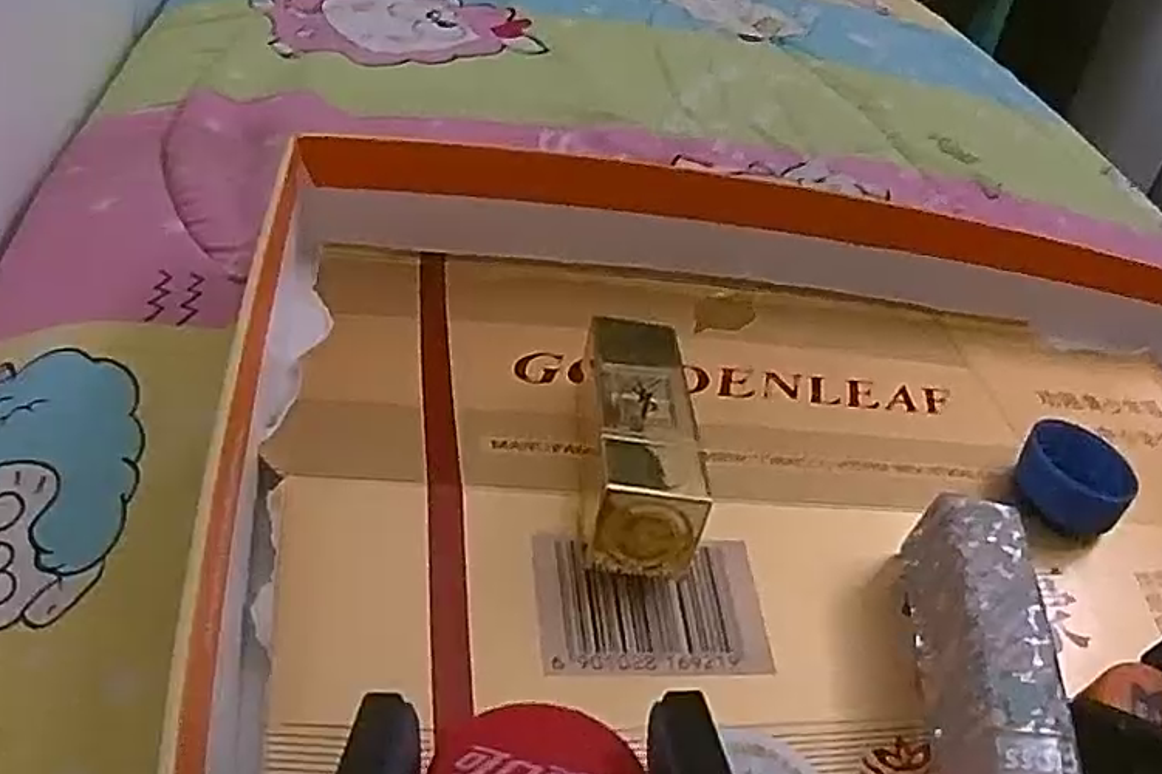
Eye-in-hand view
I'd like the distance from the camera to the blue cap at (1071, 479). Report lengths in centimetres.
about 18.8cm
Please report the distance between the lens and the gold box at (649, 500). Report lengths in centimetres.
about 15.0cm
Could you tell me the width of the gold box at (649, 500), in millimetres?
about 19mm
